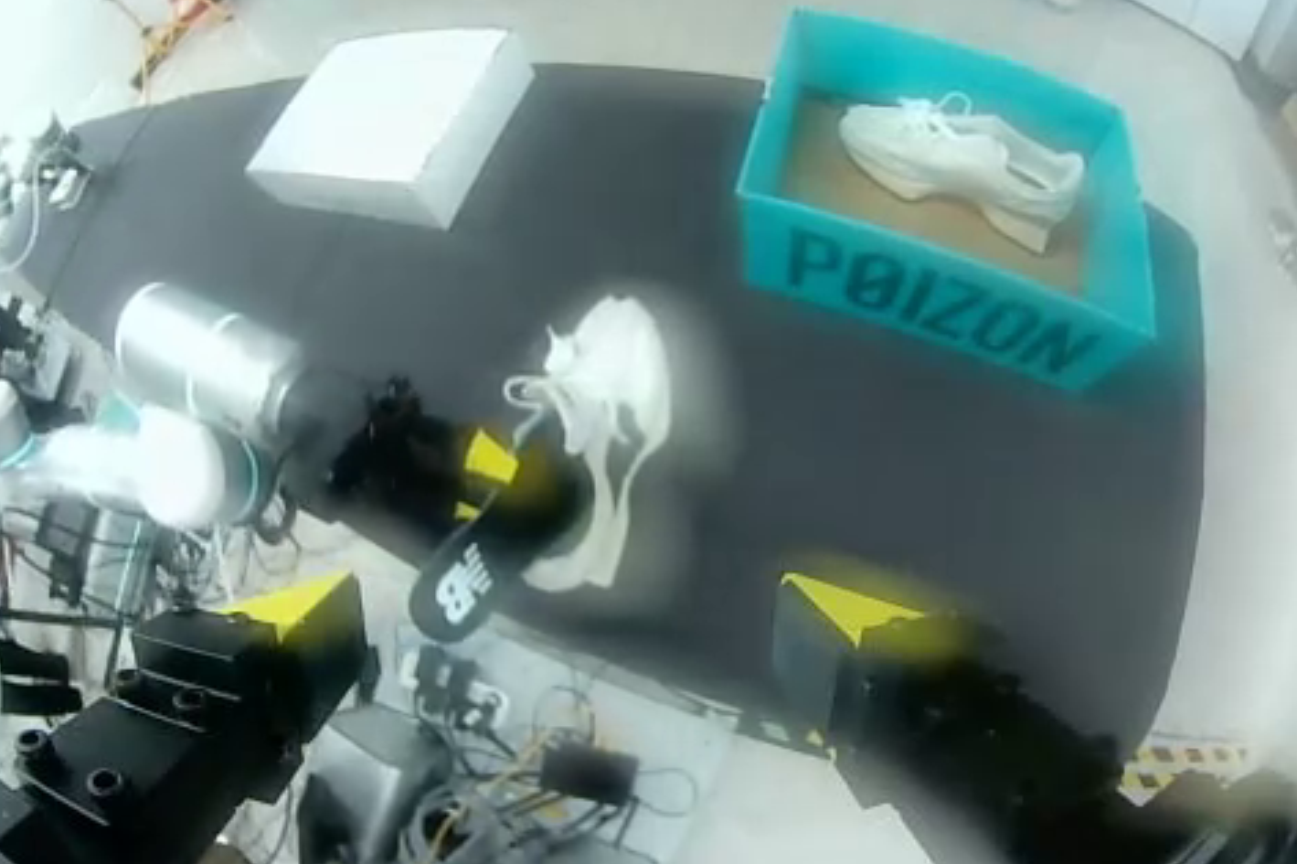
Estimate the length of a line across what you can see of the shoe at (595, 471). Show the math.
True size ≈ 25.7 cm
Endpoints: (581, 318), (606, 586)
Apparent size = √((606 − 581)² + (586 − 318)²) = 269 px
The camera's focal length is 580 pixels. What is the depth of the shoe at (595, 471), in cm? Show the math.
Depth = focal length × true size ÷ apparent size = 580 × 25.7 ÷ 269 = 55.4 cm
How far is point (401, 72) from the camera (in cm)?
73.3
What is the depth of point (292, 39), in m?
2.627
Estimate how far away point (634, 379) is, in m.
0.537
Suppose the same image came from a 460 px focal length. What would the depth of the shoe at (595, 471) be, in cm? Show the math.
Depth = focal length × true size ÷ apparent size = 460 × 25.7 ÷ 269 = 43.9 cm
